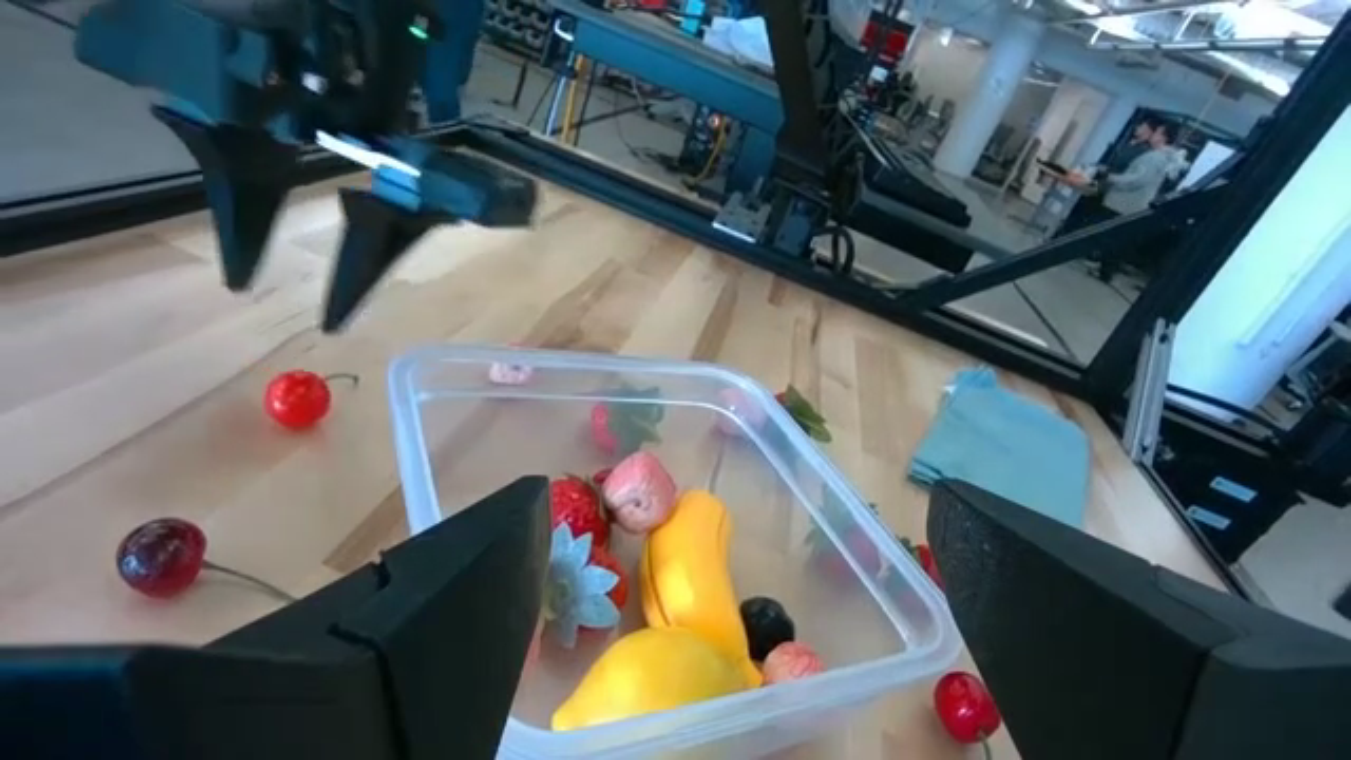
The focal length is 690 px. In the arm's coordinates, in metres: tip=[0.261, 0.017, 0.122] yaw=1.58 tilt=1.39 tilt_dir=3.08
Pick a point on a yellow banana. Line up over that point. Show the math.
Yellow banana: pixel (687, 590)
Where the gripper would land: below the image
Gap right in the image ≈ 0.031 m
Gap up in the image ≈ 0.090 m
Image right, in the arm's axes = (cos(yaw), sin(yaw)) = (cos(1.58), sin(1.58)) = (-0.009, 1.000)
Image up, in the arm's axes = (-sin(yaw), cos(yaw)) = (-1.000, -0.009)
Move = gap right · image right + gap up · image up = 0.031 · (-0.009, 1.000) + 0.090 · (-1.000, -0.009) = (-0.090, 0.030) m
Goal = tip + move = (0.261, 0.017) + (-0.090, 0.030) = (0.171, 0.047) m
Distance to move = √((-0.090)² + 0.030²) = 0.095 m
Lined up before the move (within 0.02 m)? 0.095 ≥ 0.02, so no
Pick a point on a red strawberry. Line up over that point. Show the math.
Red strawberry: pixel (575, 499)
Where the gripper would land: below the image
Gap right in the image ≈ -0.014 m
Gap up in the image ≈ 0.133 m
Image right, in the arm's axes = (cos(yaw), sin(yaw)) = (cos(1.58), sin(1.58)) = (-0.009, 1.000)
Image up, in the arm's axes = (-sin(yaw), cos(yaw)) = (-1.000, -0.009)
Move = gap right · image right + gap up · image up = -0.014 · (-0.009, 1.000) + 0.133 · (-1.000, -0.009) = (-0.133, -0.015) m
Goal = tip + move = (0.261, 0.017) + (-0.133, -0.015) = (0.128, 0.002) m
Distance to move = √((-0.133)² + (-0.015)²) = 0.134 m
Lined up before the move (within 0.02 m)? 0.134 ≥ 0.02, so no
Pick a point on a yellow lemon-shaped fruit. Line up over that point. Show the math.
Yellow lemon-shaped fruit: pixel (659, 672)
Where the gripper would land: below the image
Gap right in the image ≈ 0.020 m
Gap up in the image ≈ 0.049 m
Image right, in the arm's axes = (cos(yaw), sin(yaw)) = (cos(1.58), sin(1.58)) = (-0.009, 1.000)
Image up, in the arm's axes = (-sin(yaw), cos(yaw)) = (-1.000, -0.009)
Move = gap right · image right + gap up · image up = 0.020 · (-0.009, 1.000) + 0.049 · (-1.000, -0.009) = (-0.049, 0.020) m
Goal = tip + move = (0.261, 0.017) + (-0.049, 0.020) = (0.212, 0.037) m
Distance to move = √((-0.049)² + 0.020²) = 0.053 m
Lined up before the move (within 0.02 m)? 0.053 ≥ 0.02, so no
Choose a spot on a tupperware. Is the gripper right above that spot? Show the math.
Tupperware: pixel (486, 433)
Where the gripper would land: below the image
Gap right in the image ≈ -0.058 m
Gap up in the image ≈ 0.171 m
Image right, in the arm's axes = (cos(yaw), sin(yaw)) = (cos(1.58), sin(1.58)) = (-0.009, 1.000)
Image up, in the arm's axes = (-sin(yaw), cos(yaw)) = (-1.000, -0.009)
Move = gap right · image right + gap up · image up = -0.058 · (-0.009, 1.000) + 0.171 · (-1.000, -0.009) = (-0.170, -0.060) m
Goal = tip + move = (0.261, 0.017) + (-0.170, -0.060) = (0.091, -0.043) m
Distance to move = √((-0.170)² + (-0.060)²) = 0.180 m
Lined up (within 0.02 m)? 0.180 ≥ 0.02, so no
